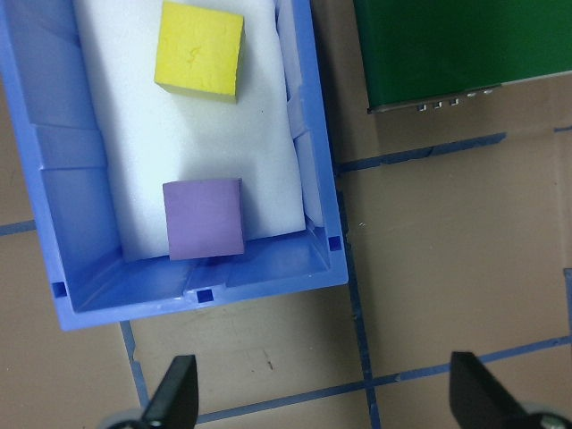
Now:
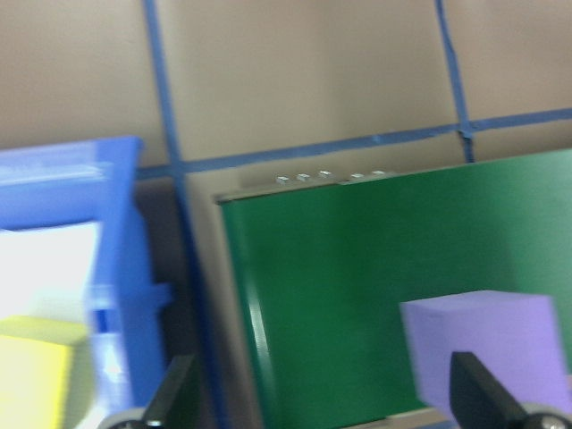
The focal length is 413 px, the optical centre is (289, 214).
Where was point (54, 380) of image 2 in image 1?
[235, 43]
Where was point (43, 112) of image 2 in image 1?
out of view
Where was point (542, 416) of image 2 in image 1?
on the gripper
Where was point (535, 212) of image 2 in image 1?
out of view
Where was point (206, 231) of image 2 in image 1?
out of view
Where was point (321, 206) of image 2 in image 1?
out of view
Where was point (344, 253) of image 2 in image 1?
out of view
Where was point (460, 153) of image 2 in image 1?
out of view
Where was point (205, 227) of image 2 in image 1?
out of view
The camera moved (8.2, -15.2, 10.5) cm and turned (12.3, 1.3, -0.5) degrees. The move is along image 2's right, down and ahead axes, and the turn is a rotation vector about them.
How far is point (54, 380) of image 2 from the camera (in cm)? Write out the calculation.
Match in image 1: (235, 43)
Lens distortion: small
Without the rotation = (235, 43) rotated by (-12.3, -1.3, 0.5) degrees = (230, 139)
Shift in y = 139 - 380 = -241 px
Pixels from centre = 139 - 214 = -75 px
Depth = (focal length · move down - pixels from centre · move ahead) / shift = (413 · (-15.2) - (-75) · 10.5) / (-241) = (-6277.6 - (-787.5)) / (-241) = -5490.1 / (-241) = 22.8 cm
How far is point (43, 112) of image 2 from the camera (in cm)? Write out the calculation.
Match in image 1: out of view, so can't triangulate
Depth by eye ≈ 31.5 cm
